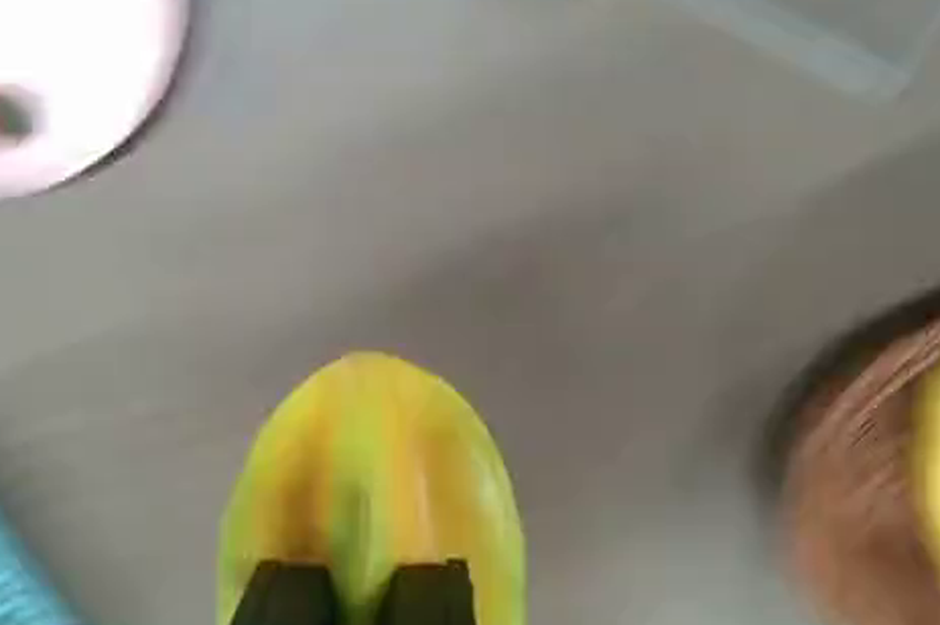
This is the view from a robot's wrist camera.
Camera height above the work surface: 0.440 meters
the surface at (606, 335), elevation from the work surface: 0.000 meters
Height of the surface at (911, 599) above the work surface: 0.029 meters
